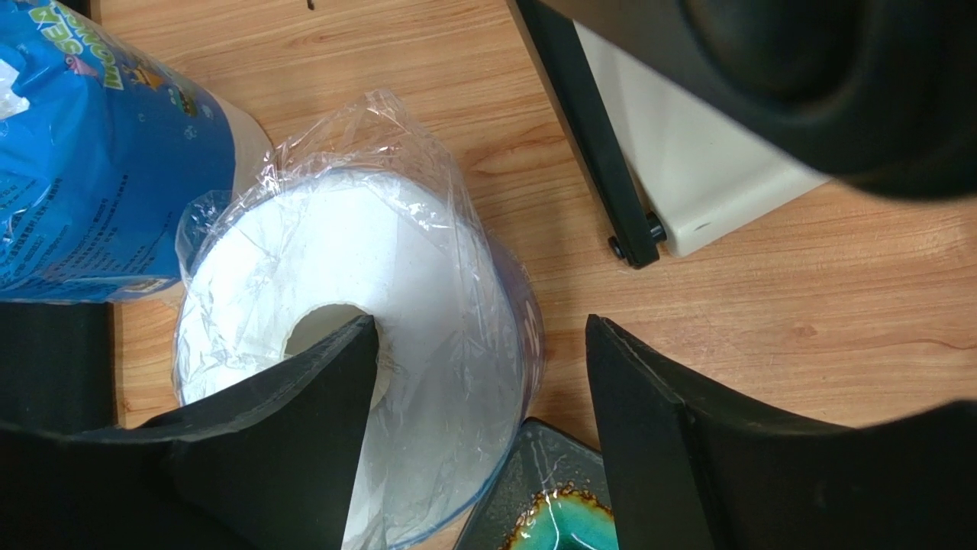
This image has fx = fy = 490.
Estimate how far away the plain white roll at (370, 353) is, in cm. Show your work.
True size ≈ 10.5 cm
Edge pixels: (230, 226), (495, 467)
Size in the image = √((495 - 230)² + (467 - 226)²) = 358 px
Distance = focal length × true size / size in the image = 490 × 10.5 / 358 = 14.4 cm
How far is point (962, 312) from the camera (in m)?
0.204
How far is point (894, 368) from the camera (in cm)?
20.7
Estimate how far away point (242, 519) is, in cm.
6.9
